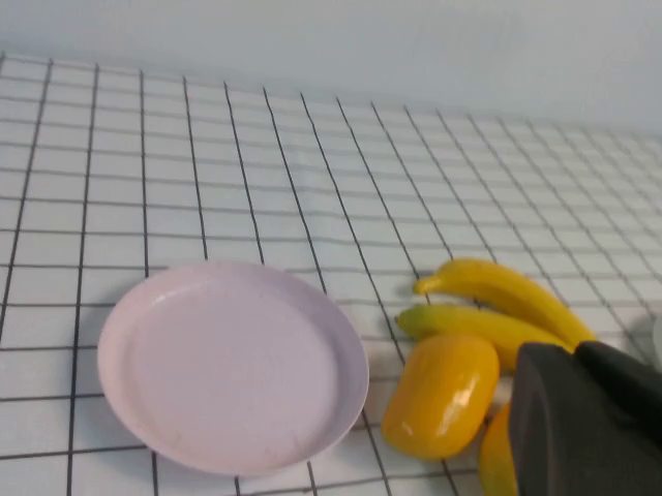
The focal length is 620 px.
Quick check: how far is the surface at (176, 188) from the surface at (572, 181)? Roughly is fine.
about 19 inches
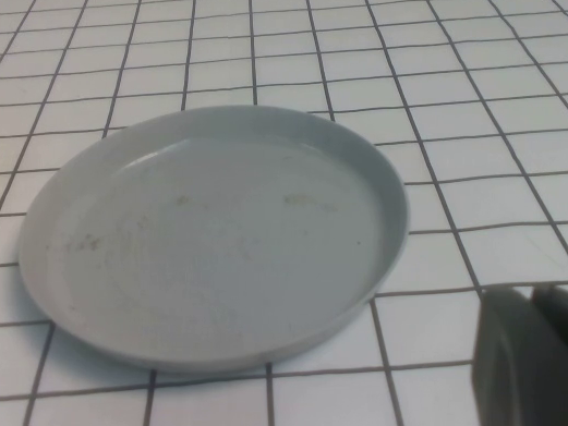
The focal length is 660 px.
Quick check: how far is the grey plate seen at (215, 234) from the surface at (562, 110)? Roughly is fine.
about 9 inches
